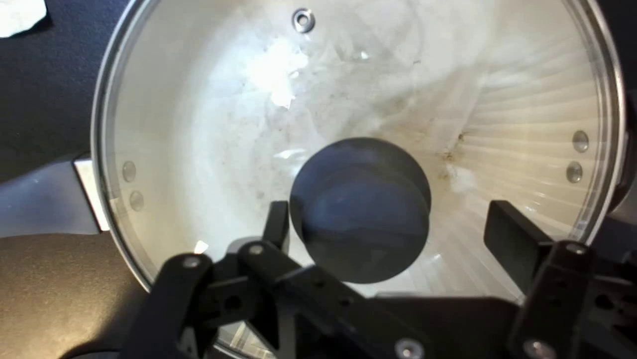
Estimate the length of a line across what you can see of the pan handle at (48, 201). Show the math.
True span ~ 4.0 cm
Edge pixels: (41, 167), (55, 233)
Apparent span = sqrt((55 - 41)**2 + (233 - 167)**2) = 67 px
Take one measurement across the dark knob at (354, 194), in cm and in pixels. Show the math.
True span ~ 6.5 cm
Edge pixels: (327, 146), (400, 272)
Apparent span = sqrt((400 - 327)**2 + (272 - 146)**2) = 146 px
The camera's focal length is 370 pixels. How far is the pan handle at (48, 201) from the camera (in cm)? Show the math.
Depth = focal length * true span / apparent span = 370 * 4.0 / 67 = 22.1 cm
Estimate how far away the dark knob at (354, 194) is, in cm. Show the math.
Depth = focal length * true span / apparent span = 370 * 6.5 / 146 = 16.5 cm
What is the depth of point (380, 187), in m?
0.151
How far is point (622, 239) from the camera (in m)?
0.293
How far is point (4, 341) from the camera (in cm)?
33.1
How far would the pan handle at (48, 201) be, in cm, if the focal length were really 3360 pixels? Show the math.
Depth = focal length * true span / apparent span = 3360 * 4.0 / 67 = 200.6 cm
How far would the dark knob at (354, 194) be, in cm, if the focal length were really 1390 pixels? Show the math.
Depth = focal length * true span / apparent span = 1390 * 6.5 / 146 = 61.9 cm
